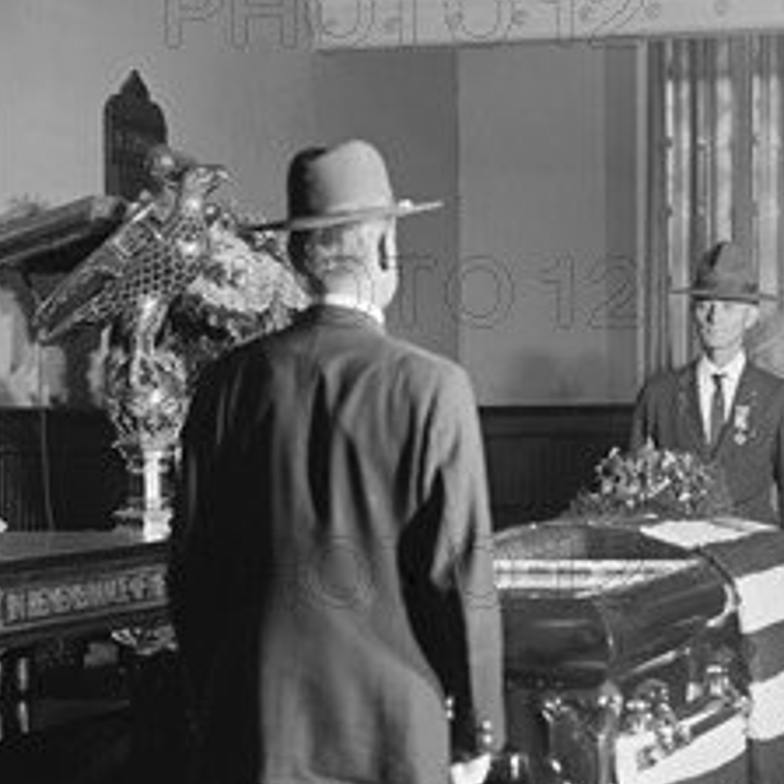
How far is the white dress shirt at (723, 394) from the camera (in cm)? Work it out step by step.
Endpoints: (701, 356), (709, 446)
Real size ≈ 26.5 cm
Size in pixels = √((709 − 701)² + (446 − 356)²) = 90 px
Focal length ≈ 2450 px
Depth = focal length × real size / size in pixels = 2450 × 26.5 / 90 = 721.4 cm
